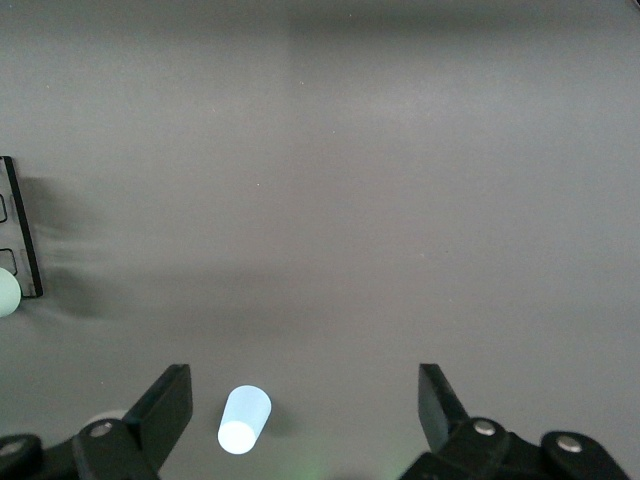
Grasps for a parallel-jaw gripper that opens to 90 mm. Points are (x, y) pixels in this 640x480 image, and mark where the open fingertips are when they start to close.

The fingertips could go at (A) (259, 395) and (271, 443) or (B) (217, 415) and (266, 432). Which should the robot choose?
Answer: B

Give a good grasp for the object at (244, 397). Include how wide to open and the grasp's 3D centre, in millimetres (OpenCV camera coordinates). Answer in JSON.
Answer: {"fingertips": [[217, 415], [266, 432]], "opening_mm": 81, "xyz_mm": [-125, 284, 598]}

